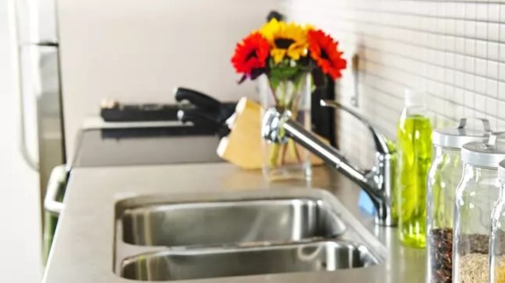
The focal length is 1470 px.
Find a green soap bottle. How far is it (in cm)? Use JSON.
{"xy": [413, 169], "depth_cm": 233.1}
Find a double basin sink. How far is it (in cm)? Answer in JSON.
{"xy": [238, 237], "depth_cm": 273.8}
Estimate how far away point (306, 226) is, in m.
2.753
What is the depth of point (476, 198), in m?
1.877
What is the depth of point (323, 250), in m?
2.481
